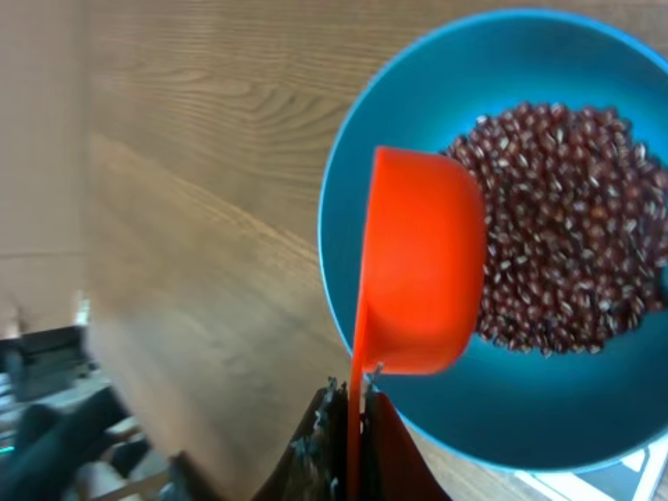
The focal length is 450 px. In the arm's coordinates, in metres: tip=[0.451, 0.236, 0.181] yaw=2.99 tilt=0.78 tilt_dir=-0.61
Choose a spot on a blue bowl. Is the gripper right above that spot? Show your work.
Blue bowl: at (532, 412)
Spot straight below the gripper: (431, 377)
Gap right in the picture ≈ -0.007 m (as if seen from straight overhead; perspective puts the point's pixel right of the landing spot)
Gap up in the picture ≈ -0.043 m
Picture right, in the arm's axes = (cos(yaw), sin(yaw)) = (cos(2.99), sin(2.99)) = (-0.989, 0.151)
Picture up, in the arm's axes = (-sin(yaw), cos(yaw)) = (-0.151, -0.989)
Move = gap right × picture right + gap up × picture up = -0.007 × (-0.989, 0.151) + (-0.043) × (-0.151, -0.989) = (0.013, 0.041) m
Goal = tip + move = (0.451, 0.236) + (0.013, 0.041) = (0.464, 0.277) m
Distance to move = √(0.013² + 0.041²) = 0.043 m
Lined up (within 0.02 m)? 0.043 ≥ 0.02, so no
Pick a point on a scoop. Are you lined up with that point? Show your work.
Scoop: at (425, 223)
Spot straight below the gripper: (431, 377)
Gap right in the picture ≈ 0.002 m
Gap up in the picture ≈ 0.040 m
Picture right, in the arm's axes = (cos(yaw), sin(yaw)) = (cos(2.99), sin(2.99)) = (-0.989, 0.151)
Picture up, in the arm's axes = (-sin(yaw), cos(yaw)) = (-0.151, -0.989)
Move = gap right × picture right + gap up × picture up = 0.002 × (-0.989, 0.151) + 0.040 × (-0.151, -0.989) = (-0.008, -0.039) m
Goal = tip + move = (0.451, 0.236) + (-0.008, -0.039) = (0.443, 0.197) m
Distance to move = √((-0.008)² + (-0.039)²) = 0.040 m
Lined up (within 0.02 m)? 0.040 ≥ 0.02, so no
